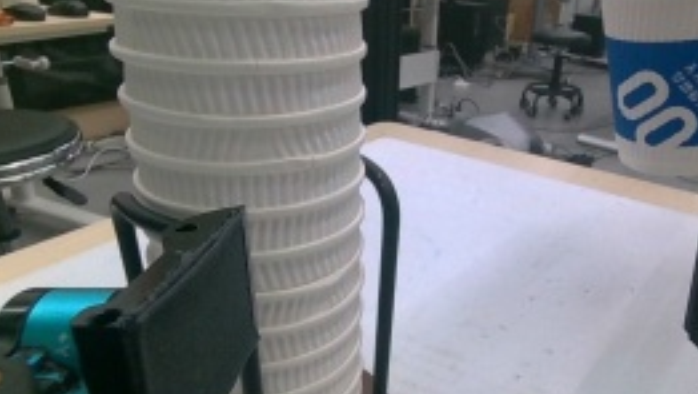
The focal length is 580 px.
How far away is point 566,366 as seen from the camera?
0.306 meters

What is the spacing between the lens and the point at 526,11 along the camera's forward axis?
398.4 cm

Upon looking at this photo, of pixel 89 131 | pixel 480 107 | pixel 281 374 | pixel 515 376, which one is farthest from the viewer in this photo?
pixel 480 107

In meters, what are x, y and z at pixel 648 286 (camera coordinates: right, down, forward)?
(0.212, 0.063, 0.383)

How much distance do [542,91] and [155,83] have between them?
3.326 meters

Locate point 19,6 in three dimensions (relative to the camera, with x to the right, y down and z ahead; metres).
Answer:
(-0.752, -0.436, 1.465)

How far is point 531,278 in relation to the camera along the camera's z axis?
1.293ft

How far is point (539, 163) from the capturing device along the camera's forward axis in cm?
62.3

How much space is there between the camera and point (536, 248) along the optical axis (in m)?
0.433

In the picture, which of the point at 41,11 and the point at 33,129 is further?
the point at 41,11

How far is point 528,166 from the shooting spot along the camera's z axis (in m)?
0.615

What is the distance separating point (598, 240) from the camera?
1.464ft

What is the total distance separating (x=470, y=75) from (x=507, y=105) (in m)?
0.624

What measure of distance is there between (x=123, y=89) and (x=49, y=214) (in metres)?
1.788

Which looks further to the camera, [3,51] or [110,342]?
[3,51]

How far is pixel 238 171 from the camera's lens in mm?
173

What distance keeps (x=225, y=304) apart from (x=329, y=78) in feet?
0.342

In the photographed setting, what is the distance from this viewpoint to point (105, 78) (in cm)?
266.5

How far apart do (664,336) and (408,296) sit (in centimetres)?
16.1

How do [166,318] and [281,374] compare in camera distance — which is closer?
[166,318]

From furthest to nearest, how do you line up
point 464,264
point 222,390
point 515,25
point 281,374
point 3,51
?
point 515,25 → point 3,51 → point 464,264 → point 281,374 → point 222,390

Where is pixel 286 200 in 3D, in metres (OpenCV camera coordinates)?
(-0.018, 0.001, 0.181)
